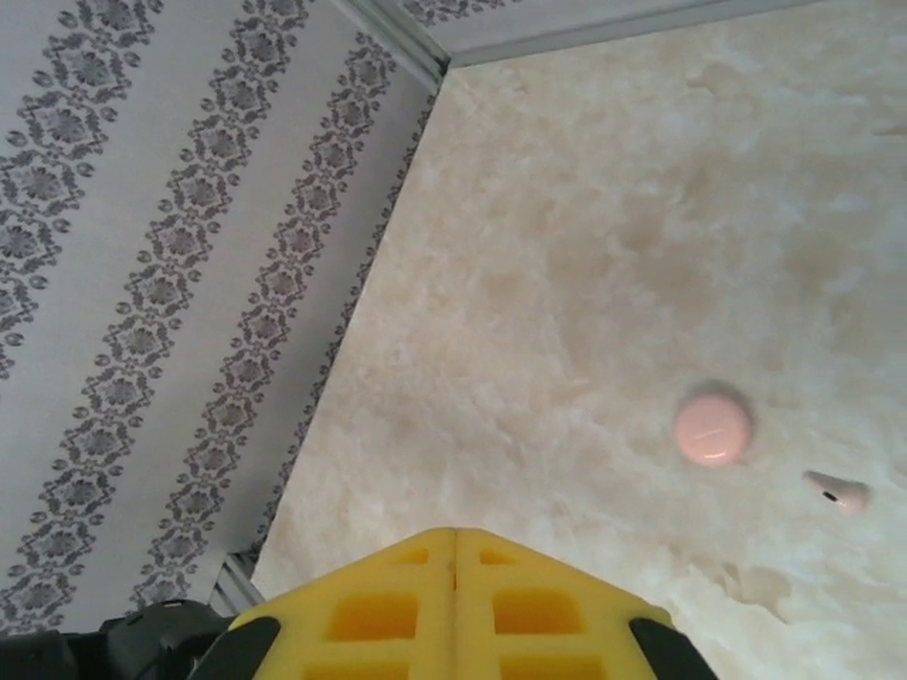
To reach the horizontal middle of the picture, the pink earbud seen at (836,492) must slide left.
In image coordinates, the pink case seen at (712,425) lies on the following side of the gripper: right.
